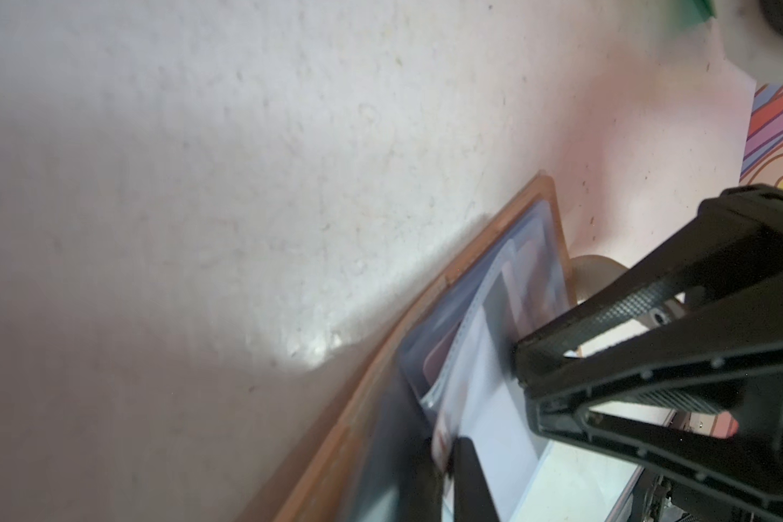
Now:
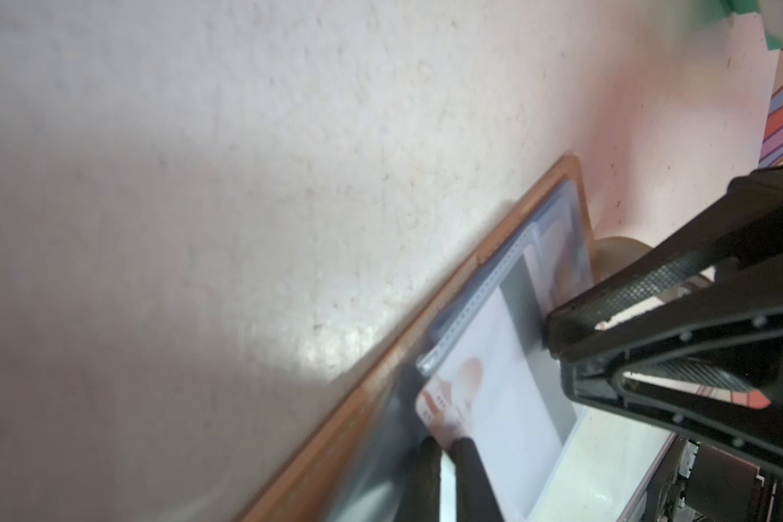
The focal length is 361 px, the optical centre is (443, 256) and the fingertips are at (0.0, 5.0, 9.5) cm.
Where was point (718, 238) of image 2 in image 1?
[684, 268]
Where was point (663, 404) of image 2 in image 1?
[626, 439]
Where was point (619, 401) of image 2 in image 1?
[584, 435]
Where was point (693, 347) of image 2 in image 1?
[655, 385]
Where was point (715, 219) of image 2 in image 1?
[682, 246]
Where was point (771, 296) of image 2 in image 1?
[729, 338]
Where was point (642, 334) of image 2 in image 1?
[603, 372]
